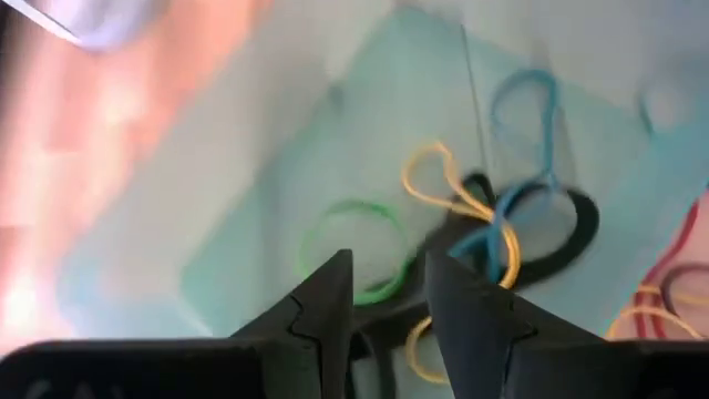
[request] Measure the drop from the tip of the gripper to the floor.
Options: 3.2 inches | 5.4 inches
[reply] 3.2 inches
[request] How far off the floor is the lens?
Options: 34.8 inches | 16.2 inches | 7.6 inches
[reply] 7.6 inches
